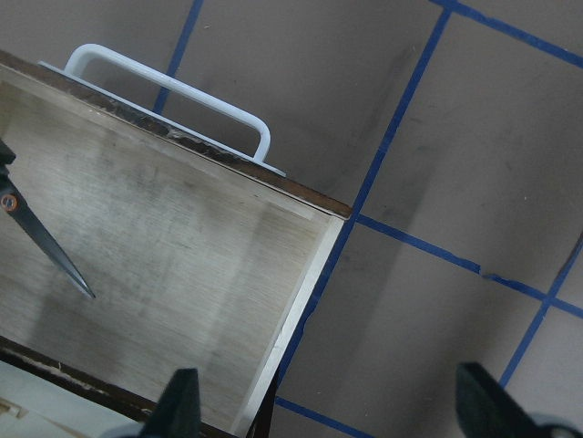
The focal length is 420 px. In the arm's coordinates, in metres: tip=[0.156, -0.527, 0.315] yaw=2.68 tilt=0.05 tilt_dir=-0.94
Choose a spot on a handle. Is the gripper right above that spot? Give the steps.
Handle: at (86, 52)
Where the gripper would land: (319, 280)
Error right in the image ≈ -0.173 m
Error up in the image ≈ 0.174 m
Image right, in the arm's axes = (cos(yaw), sin(yaw)) = (cos(2.68), sin(2.68)) = (-0.895, 0.445)
Image up, in the arm's axes = (-sin(yaw), cos(yaw)) = (-0.445, -0.895)
Move = error right · image right + error up · image up = -0.173 · (-0.895, 0.445) + 0.174 · (-0.445, -0.895) = (0.077, -0.233) m
New position = tip + move = (0.156, -0.527) + (0.077, -0.233) = (0.233, -0.760) m
Length of the move = √(0.077² + (-0.233)²) = 0.245 m
Lined up (within 0.02 m)? 0.245 ≥ 0.02, so no
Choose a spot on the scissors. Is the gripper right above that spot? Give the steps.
Scissors: at (13, 203)
Where the gripper would land: (319, 280)
Error right in the image ≈ -0.186 m
Error up in the image ≈ 0.065 m
Image right, in the arm's axes = (cos(yaw), sin(yaw)) = (cos(2.68), sin(2.68)) = (-0.895, 0.445)
Image up, in the arm's axes = (-sin(yaw), cos(yaw)) = (-0.445, -0.895)
Move = error right · image right + error up · image up = -0.186 · (-0.895, 0.445) + 0.065 · (-0.445, -0.895) = (0.138, -0.141) m
New position = tip + move = (0.156, -0.527) + (0.138, -0.141) = (0.294, -0.668) m
Length of the move = √(0.138² + (-0.141)²) = 0.197 m
Lined up (within 0.02 m)? 0.197 ≥ 0.02, so no
